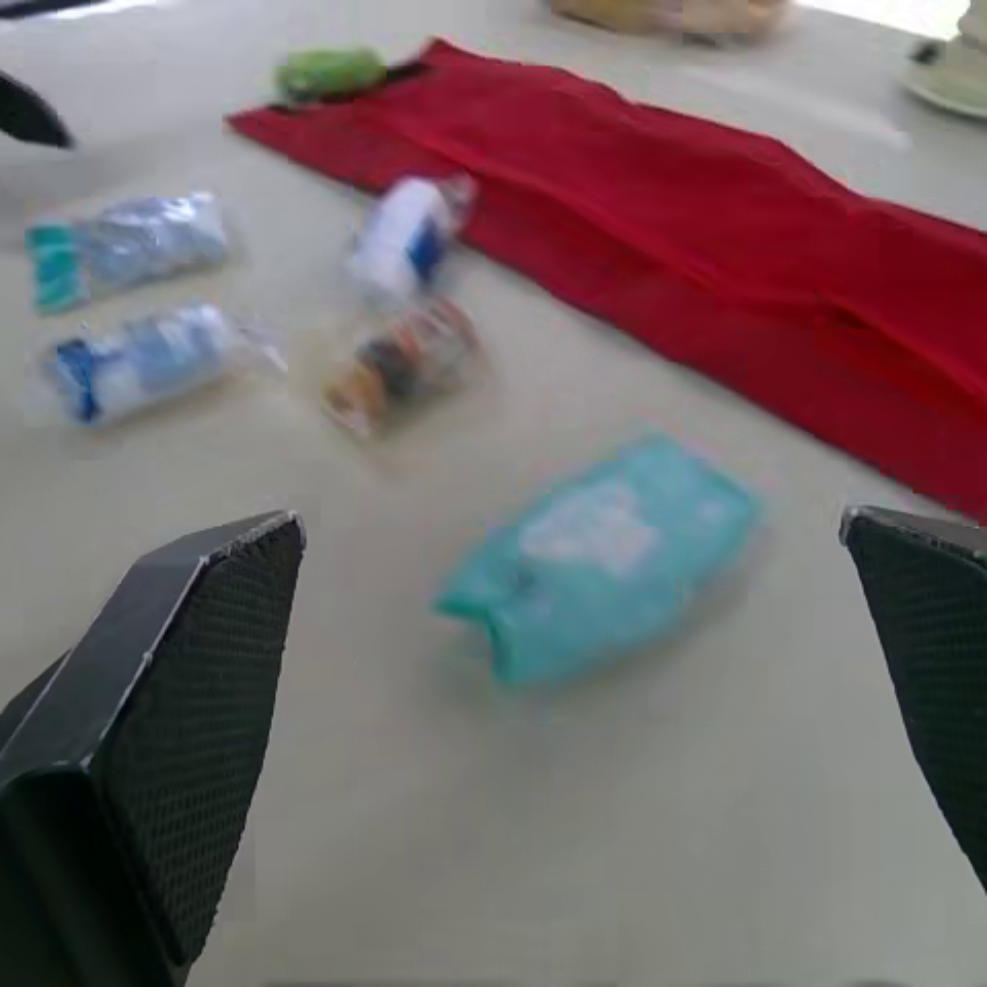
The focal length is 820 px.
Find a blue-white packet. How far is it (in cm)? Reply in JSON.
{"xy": [140, 241], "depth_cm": 39.5}
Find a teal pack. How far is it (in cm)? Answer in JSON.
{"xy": [601, 566], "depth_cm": 22.4}
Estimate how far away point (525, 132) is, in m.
0.48
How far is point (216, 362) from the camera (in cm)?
31.3
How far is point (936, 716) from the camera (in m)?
0.08
